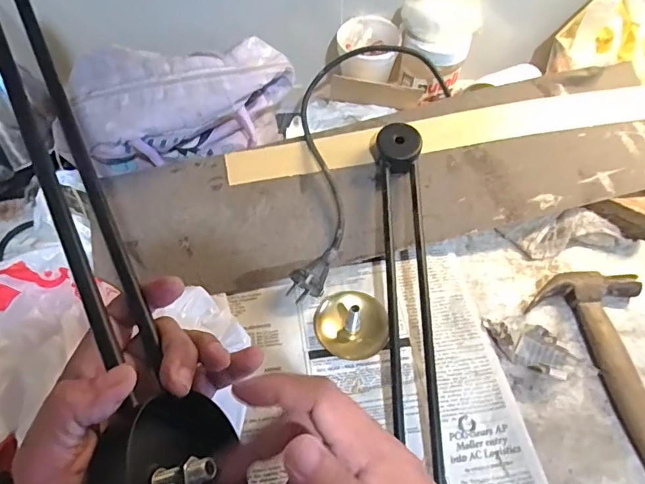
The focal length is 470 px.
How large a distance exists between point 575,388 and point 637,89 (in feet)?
1.197

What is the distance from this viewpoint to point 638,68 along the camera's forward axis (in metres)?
0.567

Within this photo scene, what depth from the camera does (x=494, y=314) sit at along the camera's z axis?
0.463 metres

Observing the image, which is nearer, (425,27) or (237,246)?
(237,246)

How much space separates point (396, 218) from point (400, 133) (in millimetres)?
91

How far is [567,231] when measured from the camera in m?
0.498

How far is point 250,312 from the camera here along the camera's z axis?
45.7 centimetres

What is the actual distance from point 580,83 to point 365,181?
28.3 cm

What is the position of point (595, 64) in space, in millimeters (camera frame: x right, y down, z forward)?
(318, -206, 547)

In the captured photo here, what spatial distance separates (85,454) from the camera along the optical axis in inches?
8.17

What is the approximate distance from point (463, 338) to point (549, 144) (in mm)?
242

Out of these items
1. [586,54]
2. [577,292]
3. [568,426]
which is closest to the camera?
[568,426]

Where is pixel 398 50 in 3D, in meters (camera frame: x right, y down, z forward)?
(0.091, -0.230, 0.563)

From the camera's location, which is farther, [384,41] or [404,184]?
[384,41]

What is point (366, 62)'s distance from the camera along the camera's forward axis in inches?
22.35

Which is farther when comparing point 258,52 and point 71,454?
point 258,52

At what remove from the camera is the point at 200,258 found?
474mm

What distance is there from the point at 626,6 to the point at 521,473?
0.549 m

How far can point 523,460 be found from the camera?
379mm

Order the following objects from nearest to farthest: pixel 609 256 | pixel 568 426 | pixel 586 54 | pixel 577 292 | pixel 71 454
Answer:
pixel 71 454
pixel 568 426
pixel 577 292
pixel 609 256
pixel 586 54

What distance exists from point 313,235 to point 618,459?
0.331 m

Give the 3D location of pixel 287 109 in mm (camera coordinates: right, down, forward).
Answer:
(-48, -181, 641)

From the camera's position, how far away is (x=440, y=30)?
1.761ft
